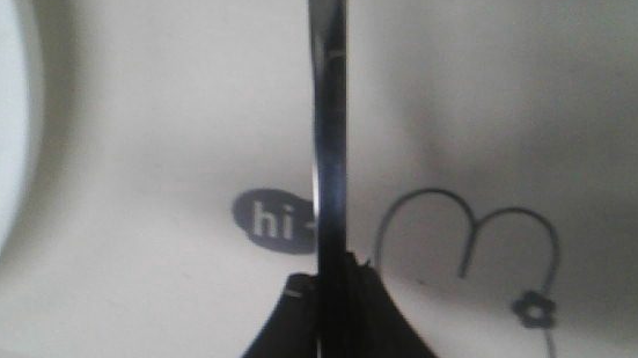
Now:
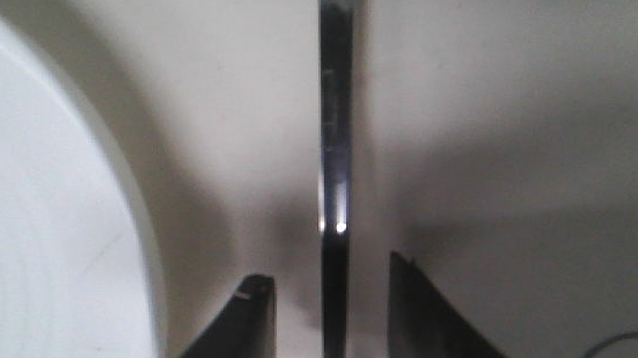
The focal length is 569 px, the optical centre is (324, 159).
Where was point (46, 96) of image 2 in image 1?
out of view
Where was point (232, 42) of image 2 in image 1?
out of view
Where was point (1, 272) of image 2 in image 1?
out of view
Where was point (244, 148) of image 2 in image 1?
out of view
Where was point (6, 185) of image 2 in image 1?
out of view
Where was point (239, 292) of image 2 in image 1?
on the gripper
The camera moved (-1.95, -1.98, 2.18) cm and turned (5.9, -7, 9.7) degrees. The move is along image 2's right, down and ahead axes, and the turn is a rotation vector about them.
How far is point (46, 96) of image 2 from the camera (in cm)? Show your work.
Same point in image 1: out of view, so can't triangulate
Depth by eye ≈ 13.7 cm
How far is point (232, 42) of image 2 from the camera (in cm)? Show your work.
Same point in image 1: out of view, so can't triangulate
Depth by eye ≈ 13.4 cm
